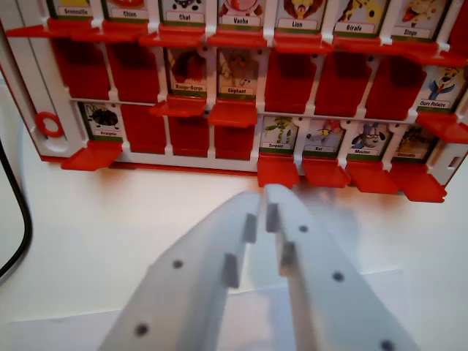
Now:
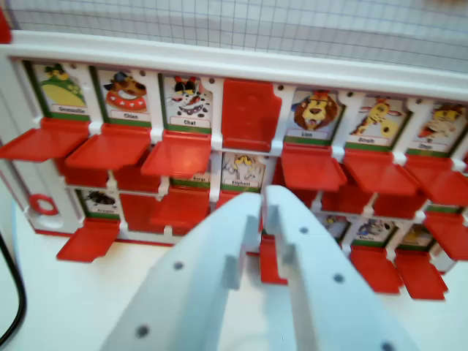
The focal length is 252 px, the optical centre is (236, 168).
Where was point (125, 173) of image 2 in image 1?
[125, 82]
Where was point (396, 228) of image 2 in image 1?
[391, 135]
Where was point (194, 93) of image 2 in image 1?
out of view
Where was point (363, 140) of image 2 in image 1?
[350, 27]
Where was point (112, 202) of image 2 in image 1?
[115, 121]
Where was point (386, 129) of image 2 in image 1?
[371, 13]
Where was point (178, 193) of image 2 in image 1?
[176, 101]
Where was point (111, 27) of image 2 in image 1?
out of view
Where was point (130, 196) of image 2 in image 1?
[131, 107]
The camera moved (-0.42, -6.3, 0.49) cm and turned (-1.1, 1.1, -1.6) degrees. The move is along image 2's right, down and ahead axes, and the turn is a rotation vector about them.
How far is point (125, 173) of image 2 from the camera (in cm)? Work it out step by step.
In image 1: (125, 82)
Lens distortion: small
Without the rotation = (125, 82) rotated by (1.1, -1.1, 1.6) degrees = (121, 73)
Parallax in y = 73 - 173 = -100 px
Pixels from centre = 73 - 168 = -95 px
Depth = (focal length * move down - pixels from centre * move ahead) / parallax = (252 * (-6.3) - (-95) * 0.49) / (-100) = (-1587.6 - (-46.55)) / (-100) = -1541.05 / (-100) = 15.4 cm
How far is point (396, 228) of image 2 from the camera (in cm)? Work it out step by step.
In image 1: (391, 135)
Lens distortion: small
Without the rotation = (391, 135) rotated by (1.1, -1.1, 1.6) degrees = (386, 135)
Parallax in y = 135 - 228 = -93 px
Pixels from centre = 135 - 168 = -33 px
Depth = (focal length * move down - pixels from centre * move ahead) / parallax = (252 * (-6.3) - (-33) * 0.49) / (-93) = (-1587.6 - (-16.17)) / (-93) = -1571.43 / (-93) = 16.9 cm
